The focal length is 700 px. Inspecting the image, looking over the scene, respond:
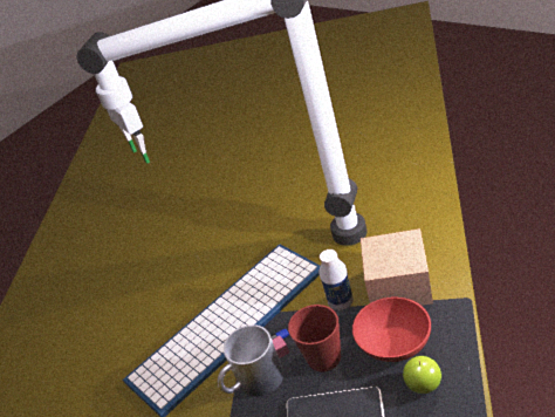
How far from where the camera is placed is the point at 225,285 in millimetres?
1456

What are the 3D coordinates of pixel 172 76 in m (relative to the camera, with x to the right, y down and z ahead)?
(-0.337, -0.423, 2.243)

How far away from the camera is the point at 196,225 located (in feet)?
5.356

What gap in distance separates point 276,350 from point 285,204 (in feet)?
1.452

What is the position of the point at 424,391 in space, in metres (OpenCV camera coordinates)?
(0.236, 0.295, 1.124)

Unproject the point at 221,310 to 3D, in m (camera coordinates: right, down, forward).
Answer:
(-0.111, 0.204, 1.378)

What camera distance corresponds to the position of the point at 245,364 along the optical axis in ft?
3.820

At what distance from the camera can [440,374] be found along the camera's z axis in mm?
1134

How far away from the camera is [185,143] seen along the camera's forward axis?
75.53 inches

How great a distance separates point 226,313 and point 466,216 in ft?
5.106

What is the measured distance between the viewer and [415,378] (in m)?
1.120

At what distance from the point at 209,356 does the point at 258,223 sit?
385 mm

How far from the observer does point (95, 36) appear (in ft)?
4.331

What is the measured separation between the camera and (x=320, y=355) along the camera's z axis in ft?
3.895

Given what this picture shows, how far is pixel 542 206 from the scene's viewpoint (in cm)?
262.4

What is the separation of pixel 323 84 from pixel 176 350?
57.0cm

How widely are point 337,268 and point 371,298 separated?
83mm

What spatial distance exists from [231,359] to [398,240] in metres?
0.379
